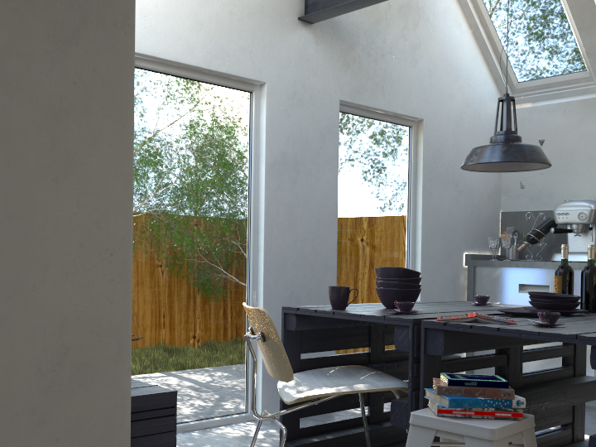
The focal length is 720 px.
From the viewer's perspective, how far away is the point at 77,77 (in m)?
1.66

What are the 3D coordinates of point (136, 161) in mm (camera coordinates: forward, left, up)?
(3987, 897, 350)

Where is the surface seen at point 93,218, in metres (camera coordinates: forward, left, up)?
(1.68, 0.49, 0.01)

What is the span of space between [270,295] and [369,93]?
172cm

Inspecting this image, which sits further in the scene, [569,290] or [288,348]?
[569,290]

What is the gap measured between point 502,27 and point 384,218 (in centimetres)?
200

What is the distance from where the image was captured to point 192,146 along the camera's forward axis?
4279mm

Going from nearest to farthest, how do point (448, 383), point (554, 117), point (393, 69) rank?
point (448, 383) < point (393, 69) < point (554, 117)

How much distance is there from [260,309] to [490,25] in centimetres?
414

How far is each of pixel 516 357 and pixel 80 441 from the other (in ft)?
8.13

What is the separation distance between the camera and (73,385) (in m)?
1.63

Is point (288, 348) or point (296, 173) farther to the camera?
point (296, 173)

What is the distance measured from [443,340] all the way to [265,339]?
2.44 feet

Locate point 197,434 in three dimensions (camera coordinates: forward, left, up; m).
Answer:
(4.09, 0.59, -1.22)

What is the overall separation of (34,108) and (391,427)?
3.06 metres

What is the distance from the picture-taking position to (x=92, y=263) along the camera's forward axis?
1675 mm

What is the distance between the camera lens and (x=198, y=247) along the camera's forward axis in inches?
169

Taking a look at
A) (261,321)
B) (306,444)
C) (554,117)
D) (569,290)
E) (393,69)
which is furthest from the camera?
(554,117)

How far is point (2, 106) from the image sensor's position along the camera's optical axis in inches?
60.1

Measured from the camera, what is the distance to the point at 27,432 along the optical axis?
154 centimetres

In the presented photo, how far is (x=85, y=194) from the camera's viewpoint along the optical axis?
167 centimetres

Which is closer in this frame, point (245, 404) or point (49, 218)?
point (49, 218)

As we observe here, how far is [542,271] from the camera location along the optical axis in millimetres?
5765
